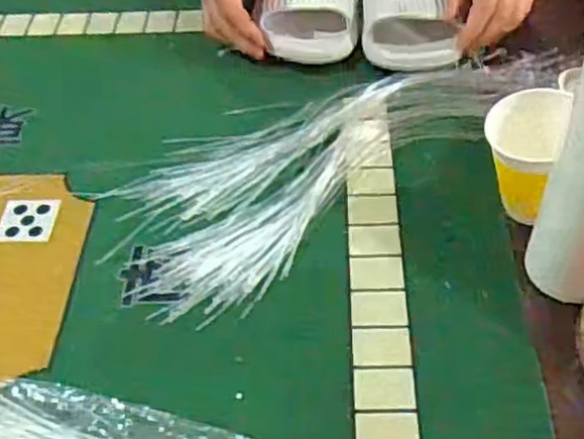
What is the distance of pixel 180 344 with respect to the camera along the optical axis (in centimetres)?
48.2

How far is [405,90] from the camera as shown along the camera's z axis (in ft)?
2.082

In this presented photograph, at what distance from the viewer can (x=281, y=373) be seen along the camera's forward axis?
0.464m

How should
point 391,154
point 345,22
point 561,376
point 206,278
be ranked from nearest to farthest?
point 561,376
point 206,278
point 391,154
point 345,22

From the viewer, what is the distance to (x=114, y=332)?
492 millimetres

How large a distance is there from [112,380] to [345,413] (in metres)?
0.153

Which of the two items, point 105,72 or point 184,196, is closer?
point 184,196

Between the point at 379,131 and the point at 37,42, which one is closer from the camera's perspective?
the point at 379,131

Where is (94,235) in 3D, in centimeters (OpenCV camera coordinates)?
(-15.3, 1.3, 55.5)

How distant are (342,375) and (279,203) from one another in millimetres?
152

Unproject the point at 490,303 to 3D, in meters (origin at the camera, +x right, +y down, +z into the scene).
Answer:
(0.139, 0.059, 0.491)

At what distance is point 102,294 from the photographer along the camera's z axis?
0.515 m

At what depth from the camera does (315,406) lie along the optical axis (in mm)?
448

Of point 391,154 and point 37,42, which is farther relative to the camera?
point 37,42

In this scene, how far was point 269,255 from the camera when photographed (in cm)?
52.4

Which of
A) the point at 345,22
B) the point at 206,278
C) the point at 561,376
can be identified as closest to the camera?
the point at 561,376

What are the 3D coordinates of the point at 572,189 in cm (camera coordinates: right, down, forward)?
(17.1, -1.8, 42.6)

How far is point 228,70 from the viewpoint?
67.8 cm

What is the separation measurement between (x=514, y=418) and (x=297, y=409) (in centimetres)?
13.6

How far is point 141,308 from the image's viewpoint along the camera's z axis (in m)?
0.504

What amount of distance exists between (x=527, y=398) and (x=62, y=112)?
0.469m

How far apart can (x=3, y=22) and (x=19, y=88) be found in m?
0.113

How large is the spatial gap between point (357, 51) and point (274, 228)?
0.229 meters
